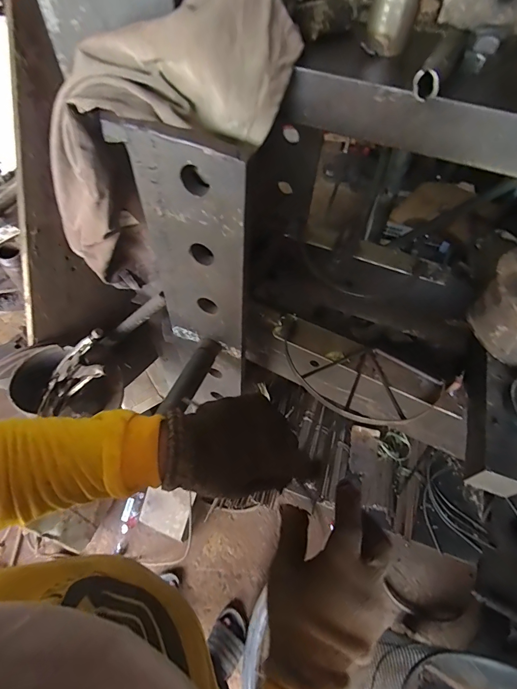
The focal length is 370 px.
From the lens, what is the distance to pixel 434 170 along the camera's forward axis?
2.261 m

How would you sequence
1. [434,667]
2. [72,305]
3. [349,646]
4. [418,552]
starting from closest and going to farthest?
[349,646] < [72,305] < [434,667] < [418,552]

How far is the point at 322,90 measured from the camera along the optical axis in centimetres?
32.7

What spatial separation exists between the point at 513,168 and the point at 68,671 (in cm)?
47.0

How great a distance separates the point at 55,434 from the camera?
1.058 feet

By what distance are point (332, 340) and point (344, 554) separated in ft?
0.994

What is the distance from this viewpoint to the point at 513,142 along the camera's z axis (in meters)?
0.304

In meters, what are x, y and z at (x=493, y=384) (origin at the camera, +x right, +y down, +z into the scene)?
(0.296, 0.051, 0.468)

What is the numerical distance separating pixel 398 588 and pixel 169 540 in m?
0.760

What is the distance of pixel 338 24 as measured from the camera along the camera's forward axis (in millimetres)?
365

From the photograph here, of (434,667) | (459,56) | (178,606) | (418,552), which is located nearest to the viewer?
(459,56)

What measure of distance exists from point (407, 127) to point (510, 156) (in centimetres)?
8.8

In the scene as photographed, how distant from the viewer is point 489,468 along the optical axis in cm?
40.9

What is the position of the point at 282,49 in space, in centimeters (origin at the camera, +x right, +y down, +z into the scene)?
(2.0, -24.6, 30.9)

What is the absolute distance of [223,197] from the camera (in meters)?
0.358

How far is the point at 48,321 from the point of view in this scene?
57.9cm

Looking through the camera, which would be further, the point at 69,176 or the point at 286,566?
the point at 69,176

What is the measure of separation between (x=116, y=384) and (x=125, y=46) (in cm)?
46.1

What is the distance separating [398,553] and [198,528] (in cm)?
67.1

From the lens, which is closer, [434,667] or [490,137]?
[490,137]

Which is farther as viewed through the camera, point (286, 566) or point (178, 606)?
point (178, 606)

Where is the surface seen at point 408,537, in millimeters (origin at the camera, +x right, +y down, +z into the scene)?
(368, 473, 909)

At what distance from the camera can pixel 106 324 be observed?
2.221ft
